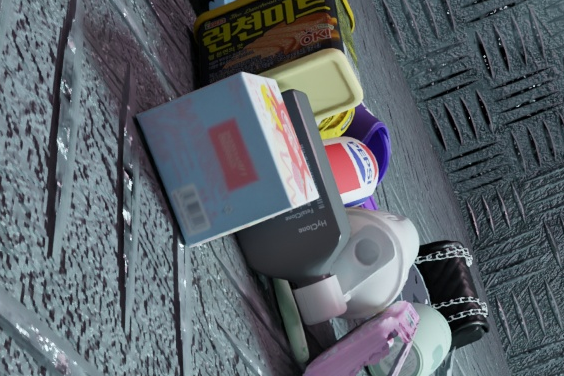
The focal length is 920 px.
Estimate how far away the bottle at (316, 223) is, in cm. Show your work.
Opposite edges: (291, 89), (314, 324)
Actual size across the view ≈ 18.3 cm
Apparent size = √((314 − 291)² + (324 − 89)²) = 236 px
Depth = focal length × actual size ÷ apparent size = 920 × 18.3 ÷ 236 = 71.3 cm
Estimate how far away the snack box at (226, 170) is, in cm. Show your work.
Opposite edges: (201, 88), (254, 225)
Actual size across the view ≈ 10.0 cm
Apparent size = √((254 − 201)² + (225 − 88)²) = 147 px
Depth = focal length × actual size ÷ apparent size = 920 × 10.0 ÷ 147 = 62.6 cm
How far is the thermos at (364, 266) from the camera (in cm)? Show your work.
Opposite edges: (386, 211), (312, 324)
Actual size across the view ≈ 12.4 cm
Apparent size = √((386 − 312)² + (324 − 211)²) = 135 px
Depth = focal length × actual size ÷ apparent size = 920 × 12.4 ÷ 135 = 84.5 cm
